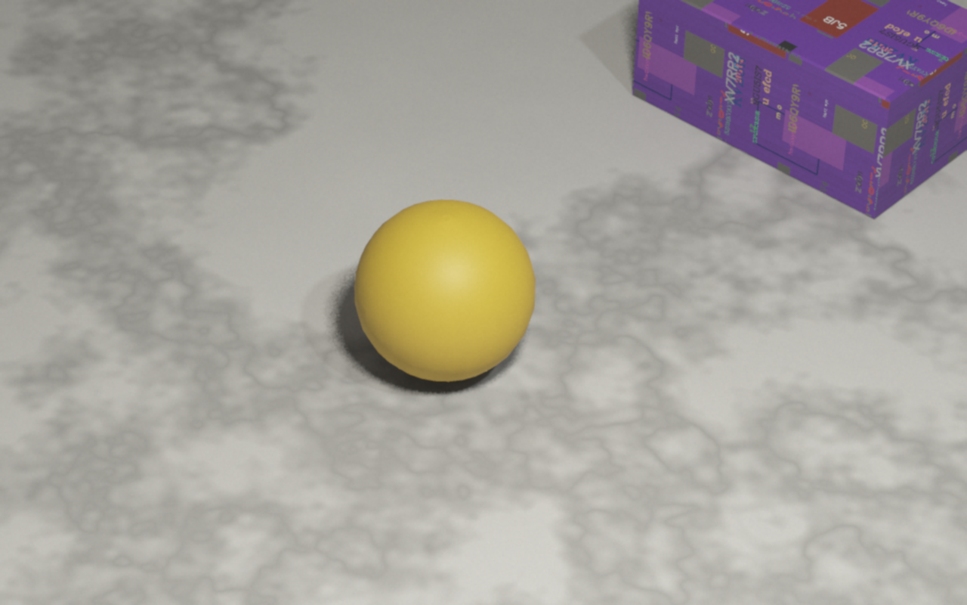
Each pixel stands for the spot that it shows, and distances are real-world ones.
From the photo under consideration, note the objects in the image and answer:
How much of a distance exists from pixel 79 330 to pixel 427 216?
14.7 cm

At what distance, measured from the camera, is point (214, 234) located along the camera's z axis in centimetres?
115.6

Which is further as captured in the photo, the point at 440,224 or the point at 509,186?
the point at 509,186

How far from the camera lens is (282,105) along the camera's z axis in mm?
1224

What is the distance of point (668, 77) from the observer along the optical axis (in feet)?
3.986

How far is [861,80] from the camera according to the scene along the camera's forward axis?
1.146 metres

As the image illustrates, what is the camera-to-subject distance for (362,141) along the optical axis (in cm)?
120.6

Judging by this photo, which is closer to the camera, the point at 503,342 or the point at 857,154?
the point at 503,342

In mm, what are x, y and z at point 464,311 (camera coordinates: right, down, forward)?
(-7, 3, 1047)

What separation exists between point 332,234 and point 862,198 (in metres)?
0.211

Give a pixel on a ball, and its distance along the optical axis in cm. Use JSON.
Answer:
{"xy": [445, 290], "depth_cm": 104.5}

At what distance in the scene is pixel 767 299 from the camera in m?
1.132

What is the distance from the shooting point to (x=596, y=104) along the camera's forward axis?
4.035ft

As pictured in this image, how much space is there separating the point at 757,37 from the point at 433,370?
0.211 m

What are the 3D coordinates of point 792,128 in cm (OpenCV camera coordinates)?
(12.4, -7.0, 117.9)

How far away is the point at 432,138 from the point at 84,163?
0.468 feet

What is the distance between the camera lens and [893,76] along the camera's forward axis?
1.148m

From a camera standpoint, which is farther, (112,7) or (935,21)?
(112,7)
